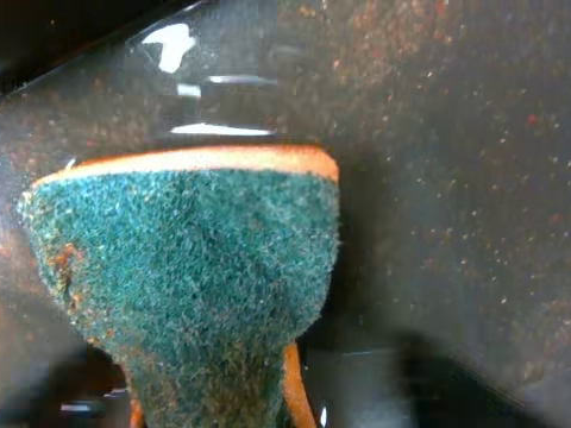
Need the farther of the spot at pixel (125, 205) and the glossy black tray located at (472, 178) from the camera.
The glossy black tray located at (472, 178)
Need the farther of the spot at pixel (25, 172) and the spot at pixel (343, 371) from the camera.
The spot at pixel (343, 371)
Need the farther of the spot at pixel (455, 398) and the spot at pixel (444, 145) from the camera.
The spot at pixel (444, 145)
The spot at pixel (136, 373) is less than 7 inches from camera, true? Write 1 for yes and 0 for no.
1
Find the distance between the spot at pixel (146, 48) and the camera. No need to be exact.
3 inches
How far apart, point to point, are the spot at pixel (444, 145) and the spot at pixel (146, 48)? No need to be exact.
3 inches
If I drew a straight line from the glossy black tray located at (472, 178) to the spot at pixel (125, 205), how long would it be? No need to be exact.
3 inches
